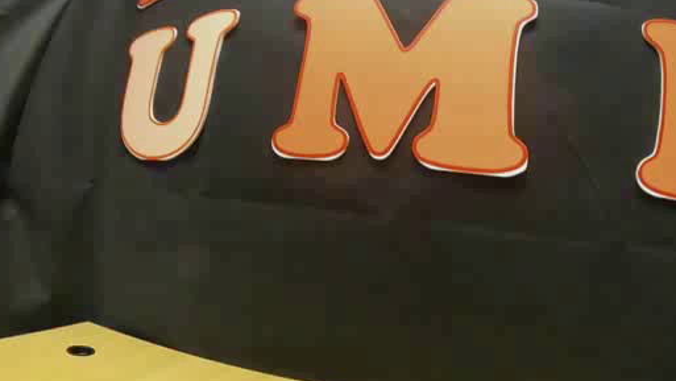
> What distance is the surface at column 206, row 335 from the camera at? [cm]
roughly 71.8 cm
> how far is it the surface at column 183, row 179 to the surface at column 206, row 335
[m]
roughly 0.320 m
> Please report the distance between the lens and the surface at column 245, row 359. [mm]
roughly 693 mm
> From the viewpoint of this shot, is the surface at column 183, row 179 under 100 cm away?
yes
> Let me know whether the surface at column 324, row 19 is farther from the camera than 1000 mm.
no
